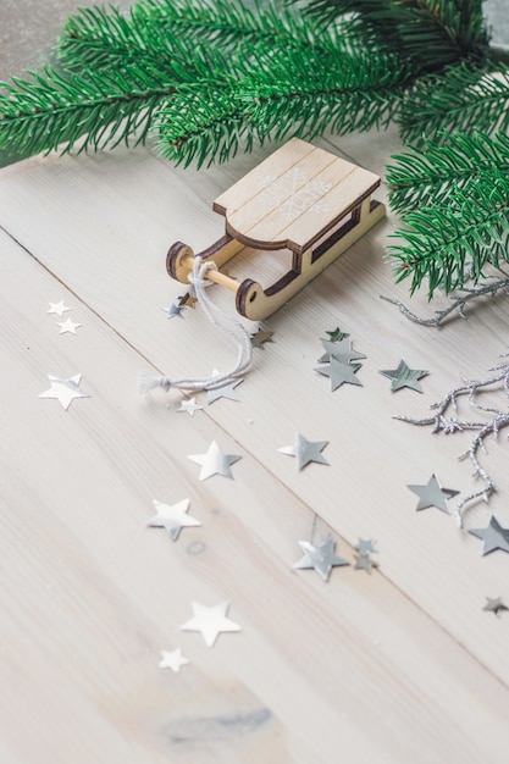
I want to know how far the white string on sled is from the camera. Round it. The distance from the camera to the white string on sled is 45 cm.
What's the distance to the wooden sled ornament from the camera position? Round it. The distance from the camera to the wooden sled ornament is 45 cm.
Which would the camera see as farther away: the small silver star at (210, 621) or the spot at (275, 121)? Of the small silver star at (210, 621) and the spot at (275, 121), the one with the larger depth is the spot at (275, 121).
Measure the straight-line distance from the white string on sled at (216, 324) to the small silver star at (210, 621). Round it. Between the white string on sled at (216, 324) and the small silver star at (210, 621), the distance is 11 cm.
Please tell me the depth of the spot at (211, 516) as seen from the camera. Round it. The scene depth at the spot at (211, 516) is 41 cm.
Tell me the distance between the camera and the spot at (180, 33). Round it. The depth of the spot at (180, 33) is 52 cm.
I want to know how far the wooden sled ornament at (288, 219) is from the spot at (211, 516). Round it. Measured point to point, the wooden sled ornament at (288, 219) and the spot at (211, 516) are 11 cm apart.
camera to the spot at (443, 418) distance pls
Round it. The spot at (443, 418) appears at a camera distance of 43 cm.
